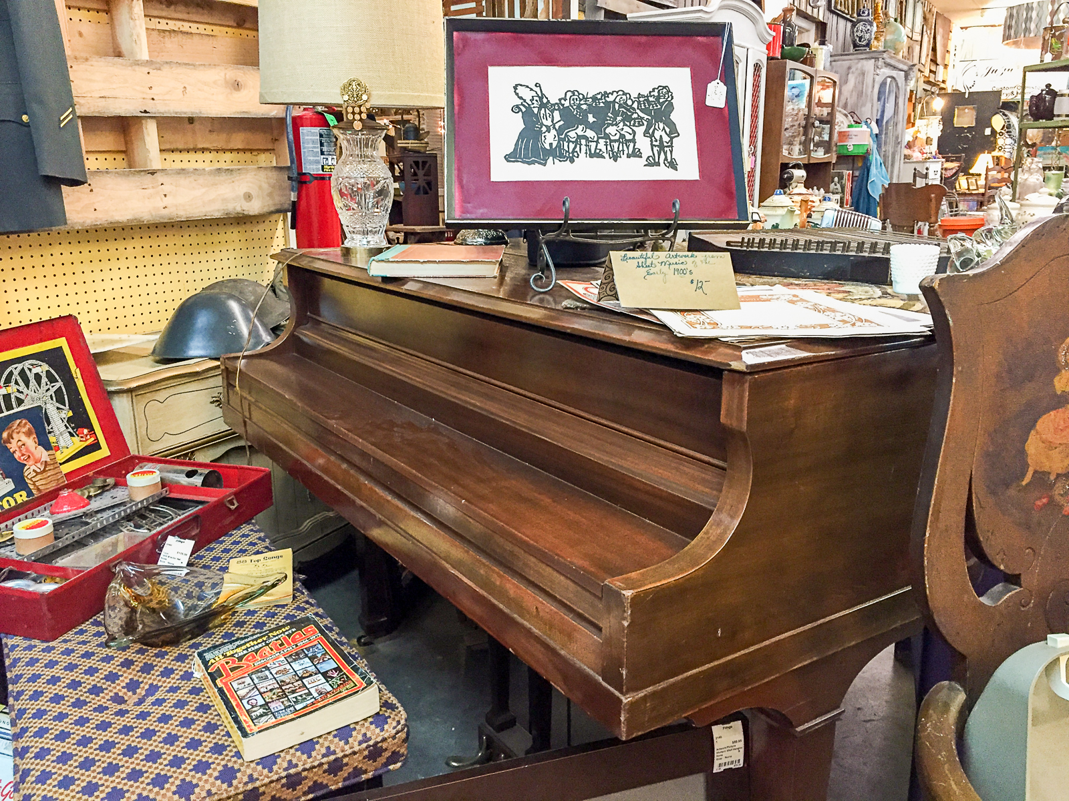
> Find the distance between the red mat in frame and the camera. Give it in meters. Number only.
1.73
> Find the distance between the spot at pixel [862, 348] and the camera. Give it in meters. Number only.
1.34
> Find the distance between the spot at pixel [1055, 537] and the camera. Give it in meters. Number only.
1.36
